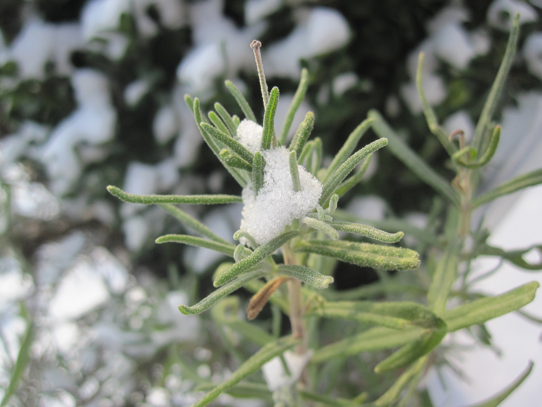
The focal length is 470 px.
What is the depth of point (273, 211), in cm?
8.6
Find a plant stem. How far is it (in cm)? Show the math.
Location: (296, 304)
Edge pixels: (287, 244), (302, 354)
Size in the image = sqrt((302 - 287)^2 + (354 - 244)^2) = 111 px
Physical size: about 2.5 cm
Distance from the camera = focal length * physical size / size in the image = 470 * 2.5 / 111 = 10.6 cm
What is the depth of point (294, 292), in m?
0.104
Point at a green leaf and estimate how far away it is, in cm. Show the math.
Location: (496, 87)
Edge pixels: (476, 149), (518, 14)
Size in the image = sqrt((518 - 476)^2 + (149 - 14)^2) = 141 px
Physical size: about 3.2 cm
Distance from the camera = focal length * physical size / size in the image = 470 * 3.2 / 141 = 10.7 cm
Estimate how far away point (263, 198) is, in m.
0.087
